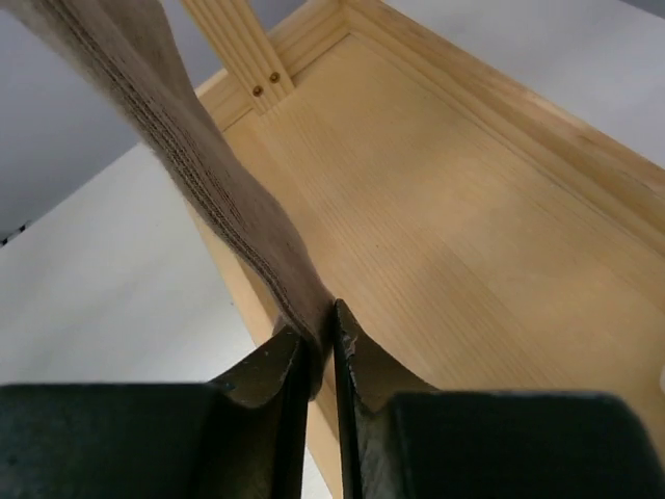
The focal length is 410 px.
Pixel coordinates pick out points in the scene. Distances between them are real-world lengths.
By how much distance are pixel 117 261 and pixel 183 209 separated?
0.084m

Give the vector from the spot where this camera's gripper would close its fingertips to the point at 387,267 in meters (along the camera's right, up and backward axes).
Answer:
(0.043, 0.010, -0.144)

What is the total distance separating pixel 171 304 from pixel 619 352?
32.8 cm

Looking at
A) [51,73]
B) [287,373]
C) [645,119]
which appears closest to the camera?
[287,373]

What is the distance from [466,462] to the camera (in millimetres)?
30

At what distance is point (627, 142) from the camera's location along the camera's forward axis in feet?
0.905

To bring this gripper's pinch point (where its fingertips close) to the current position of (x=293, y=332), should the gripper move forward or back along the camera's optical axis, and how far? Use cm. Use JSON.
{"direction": "back", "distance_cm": 3.6}

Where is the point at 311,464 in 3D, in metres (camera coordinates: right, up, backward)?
(-0.013, -0.135, -0.258)

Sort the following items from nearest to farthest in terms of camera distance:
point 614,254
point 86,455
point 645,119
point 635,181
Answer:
point 86,455 → point 635,181 → point 614,254 → point 645,119

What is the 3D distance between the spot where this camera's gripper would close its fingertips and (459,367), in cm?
13.7

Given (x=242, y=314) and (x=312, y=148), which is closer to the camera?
(x=242, y=314)

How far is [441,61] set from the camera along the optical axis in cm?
31.4

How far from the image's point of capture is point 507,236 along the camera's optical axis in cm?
27.2

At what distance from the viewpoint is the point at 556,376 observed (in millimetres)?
228

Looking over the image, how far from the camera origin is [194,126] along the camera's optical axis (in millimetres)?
93

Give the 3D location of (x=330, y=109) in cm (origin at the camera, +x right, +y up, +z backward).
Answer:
(-0.1, 13.5, -38.2)

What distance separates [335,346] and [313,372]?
0.44 inches

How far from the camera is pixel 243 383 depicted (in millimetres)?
79

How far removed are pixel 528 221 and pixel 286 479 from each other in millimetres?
247

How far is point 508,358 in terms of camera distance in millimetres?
240

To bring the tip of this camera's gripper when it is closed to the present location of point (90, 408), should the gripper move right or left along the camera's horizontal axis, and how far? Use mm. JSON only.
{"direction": "left", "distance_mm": 16}

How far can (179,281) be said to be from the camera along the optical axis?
36.4cm

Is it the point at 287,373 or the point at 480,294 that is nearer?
the point at 287,373

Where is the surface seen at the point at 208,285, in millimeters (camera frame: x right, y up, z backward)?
(-107, -28, -350)

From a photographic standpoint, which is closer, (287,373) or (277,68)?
(287,373)

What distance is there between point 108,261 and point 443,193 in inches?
13.06

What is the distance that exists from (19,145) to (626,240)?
0.625 metres
